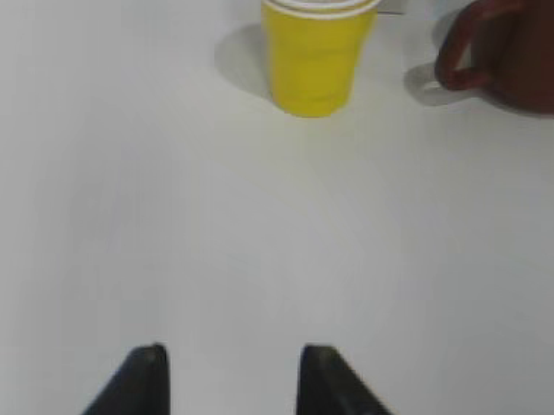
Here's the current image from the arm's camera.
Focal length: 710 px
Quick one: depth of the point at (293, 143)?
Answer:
Roughly 41 centimeters.
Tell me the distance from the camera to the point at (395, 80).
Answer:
Roughly 45 centimeters.
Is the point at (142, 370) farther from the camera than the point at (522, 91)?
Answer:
Nope.
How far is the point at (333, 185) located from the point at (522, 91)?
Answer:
Roughly 12 centimeters.
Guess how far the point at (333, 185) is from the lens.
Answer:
Roughly 39 centimeters.
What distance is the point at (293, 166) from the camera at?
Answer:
Roughly 40 centimeters.
